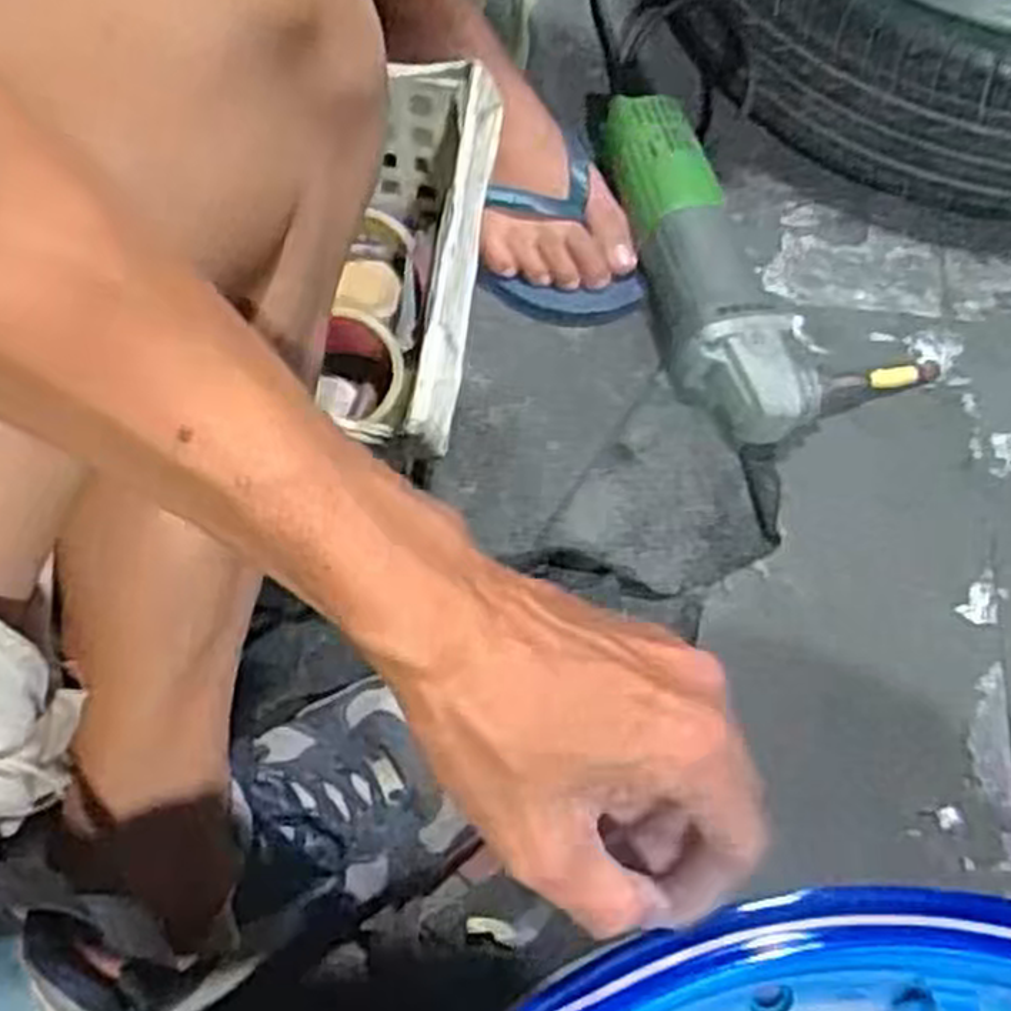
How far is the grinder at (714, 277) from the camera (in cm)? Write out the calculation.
Endpoints: (611, 98), (904, 392)
Actual span ~ 26.9 cm
Apparent span = sqrt((904 - 611)**2 + (392 - 98)**2) = 415 px
Focal length ~ 1110 px
Distance from the camera = focal length * actual span / apparent span = 1110 * 26.9 / 415 = 71.9 cm
